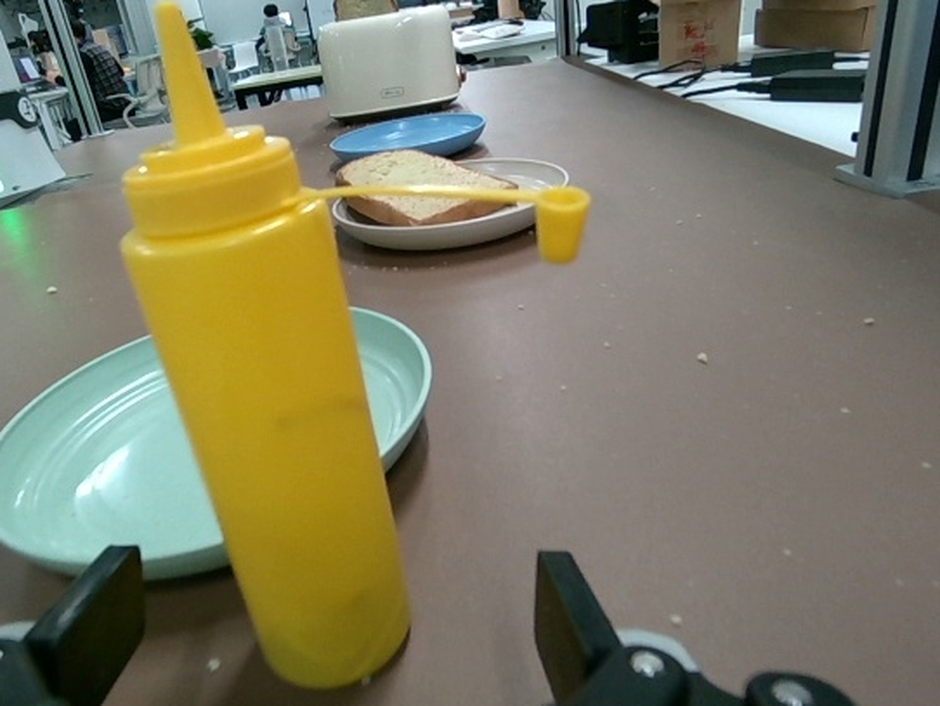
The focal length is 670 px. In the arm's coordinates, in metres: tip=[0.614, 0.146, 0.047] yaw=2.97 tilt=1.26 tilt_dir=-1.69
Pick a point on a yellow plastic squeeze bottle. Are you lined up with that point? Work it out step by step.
Yellow plastic squeeze bottle: pixel (229, 250)
Going straight down, the gripper lands at: (381, 698)
Error right in the picture ≈ -0.008 m
Error up in the picture ≈ 0.004 m
Picture right, in the arm's axes = (cos(yaw), sin(yaw)) = (cos(2.97), sin(2.97)) = (-0.985, 0.171)
Picture up, in the arm's axes = (-sin(yaw), cos(yaw)) = (-0.171, -0.985)
Move = error right * picture right + error up * picture up = -0.008 * (-0.985, 0.171) + 0.004 * (-0.171, -0.985) = (0.007, -0.005) m
New position = tip + move = (0.614, 0.146) + (0.007, -0.005) = (0.621, 0.141) m
Length of the move = sqrt(0.007^2 + (-0.005)^2) = 0.009 m
Lined up (within 0.02 m)? 0.009 < 0.02, so yes
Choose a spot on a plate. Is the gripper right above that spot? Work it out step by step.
Plate: pixel (91, 470)
Going straight down, the gripper lands at: (381, 698)
Error right in the picture ≈ -0.129 m
Error up in the picture ≈ 0.118 m
Picture right, in the arm's axes = (cos(yaw), sin(yaw)) = (cos(2.97), sin(2.97)) = (-0.985, 0.171)
Picture up, in the arm's axes = (-sin(yaw), cos(yaw)) = (-0.171, -0.985)
Move = error right * picture right + error up * picture up = -0.129 * (-0.985, 0.171) + 0.118 * (-0.171, -0.985) = (0.107, -0.138) m
New position = tip + move = (0.614, 0.146) + (0.107, -0.138) = (0.721, 0.008) m
Length of the move = sqrt(0.107^2 + (-0.138)^2) = 0.175 m
Lined up (within 0.02 m)? 0.175 >= 0.02, so no
